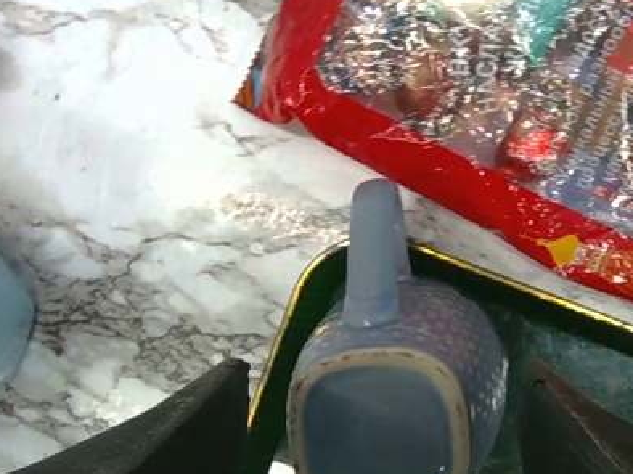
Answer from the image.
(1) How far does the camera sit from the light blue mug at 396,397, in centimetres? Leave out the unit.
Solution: 14.6
